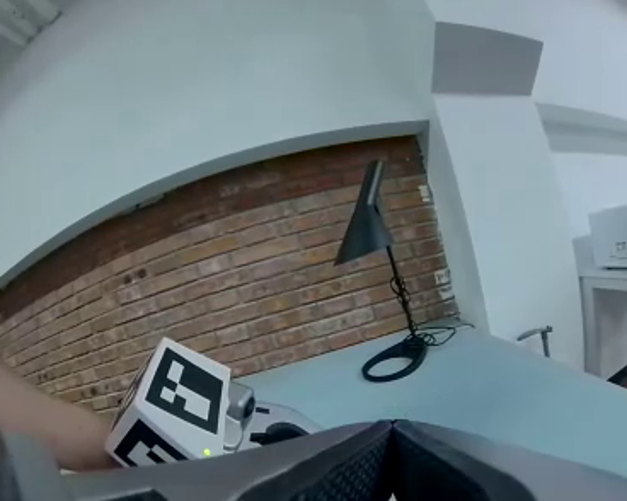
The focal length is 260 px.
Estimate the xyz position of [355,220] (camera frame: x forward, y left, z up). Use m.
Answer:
(0.603, -0.095, 0.071)

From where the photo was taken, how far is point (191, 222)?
3.037ft

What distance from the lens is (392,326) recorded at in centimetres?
84.0

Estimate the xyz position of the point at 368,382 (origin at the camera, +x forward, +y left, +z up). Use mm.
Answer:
(532, -115, -302)

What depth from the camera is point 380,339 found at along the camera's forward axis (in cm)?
81.1

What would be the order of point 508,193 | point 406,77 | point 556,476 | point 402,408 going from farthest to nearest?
point 406,77 → point 508,193 → point 402,408 → point 556,476

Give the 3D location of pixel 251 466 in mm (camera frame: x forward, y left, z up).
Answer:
(57, 21, -56)

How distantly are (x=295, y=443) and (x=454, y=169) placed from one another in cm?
79.1

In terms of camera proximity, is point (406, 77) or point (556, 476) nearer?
point (556, 476)

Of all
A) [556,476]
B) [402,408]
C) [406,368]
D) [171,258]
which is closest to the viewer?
[556,476]

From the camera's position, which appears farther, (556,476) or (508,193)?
(508,193)

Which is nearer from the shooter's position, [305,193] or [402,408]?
[402,408]

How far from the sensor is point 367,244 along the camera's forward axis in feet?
1.801

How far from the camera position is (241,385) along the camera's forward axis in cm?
20.4

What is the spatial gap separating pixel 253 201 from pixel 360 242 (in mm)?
492

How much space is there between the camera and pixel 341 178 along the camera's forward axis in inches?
35.32

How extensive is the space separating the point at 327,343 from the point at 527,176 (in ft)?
2.907

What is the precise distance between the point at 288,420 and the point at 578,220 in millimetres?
1412

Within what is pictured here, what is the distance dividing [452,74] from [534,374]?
0.856 m

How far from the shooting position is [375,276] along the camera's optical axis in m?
0.860

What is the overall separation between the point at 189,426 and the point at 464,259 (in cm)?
79.5

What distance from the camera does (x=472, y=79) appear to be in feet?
2.174

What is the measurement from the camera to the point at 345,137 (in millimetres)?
822
